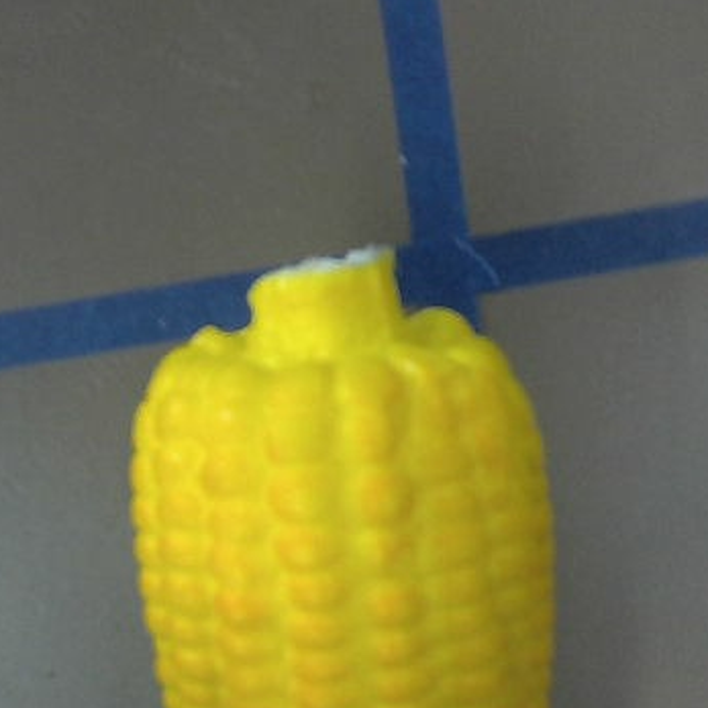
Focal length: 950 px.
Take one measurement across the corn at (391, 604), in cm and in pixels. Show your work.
True size ~ 5.1 cm
Endpoints: (145, 604), (551, 604)
Apparent size = 551 - 145 = 406 px
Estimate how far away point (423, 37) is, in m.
0.162
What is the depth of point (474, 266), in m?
0.169
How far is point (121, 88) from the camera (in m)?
0.163
